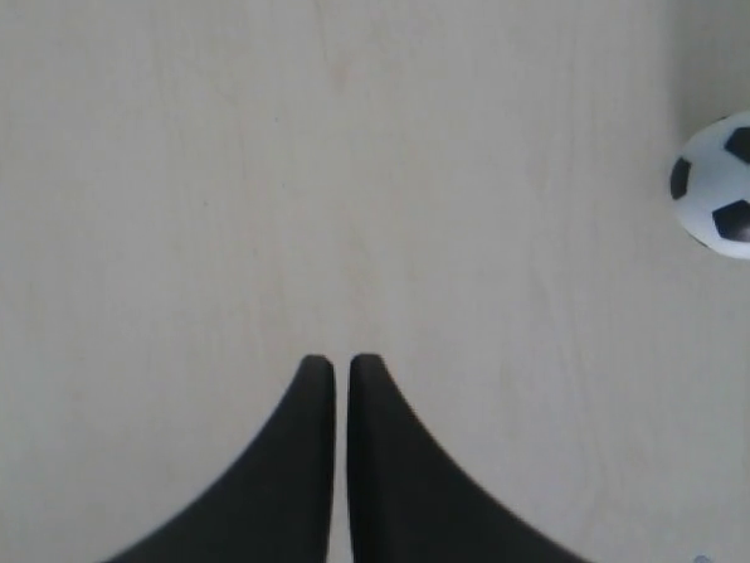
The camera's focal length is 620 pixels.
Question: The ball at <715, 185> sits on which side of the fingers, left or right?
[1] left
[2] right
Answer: 2

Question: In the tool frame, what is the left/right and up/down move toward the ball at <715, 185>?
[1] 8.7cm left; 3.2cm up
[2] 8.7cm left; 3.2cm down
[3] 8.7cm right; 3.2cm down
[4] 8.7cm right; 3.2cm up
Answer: 4

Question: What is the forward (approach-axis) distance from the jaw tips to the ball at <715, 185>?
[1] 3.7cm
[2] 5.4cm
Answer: 1

